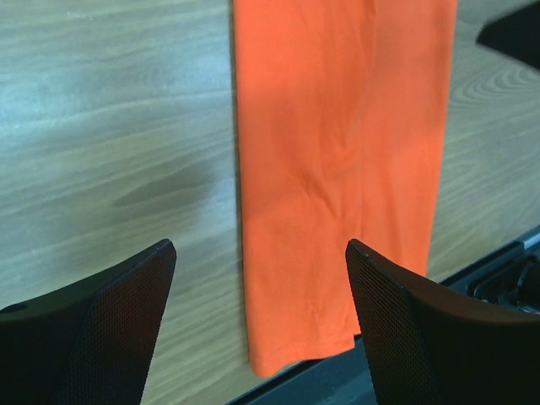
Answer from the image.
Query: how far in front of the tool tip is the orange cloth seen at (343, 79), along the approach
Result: 0.150 metres more.
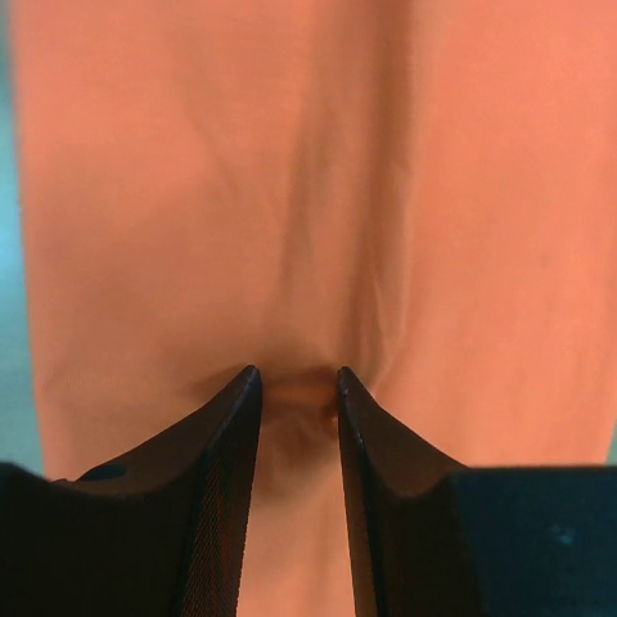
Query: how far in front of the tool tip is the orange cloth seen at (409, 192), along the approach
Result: 0.038 metres more.
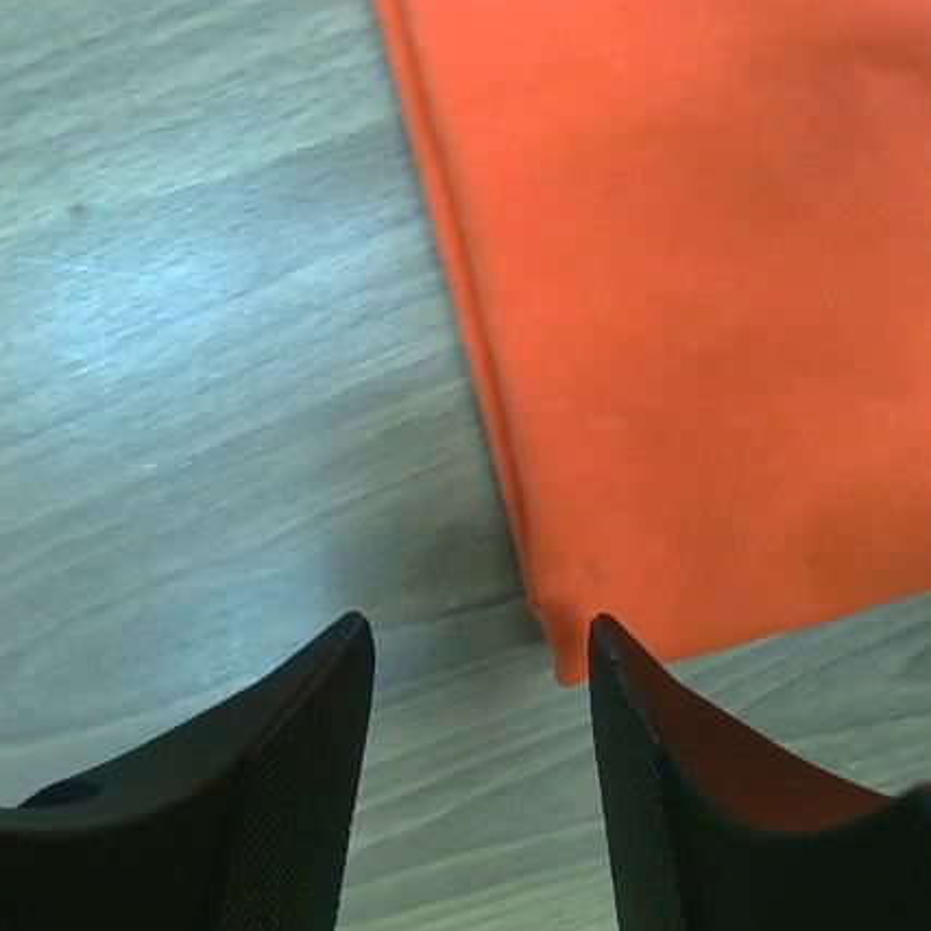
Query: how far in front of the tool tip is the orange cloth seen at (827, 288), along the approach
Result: 0.045 metres more.
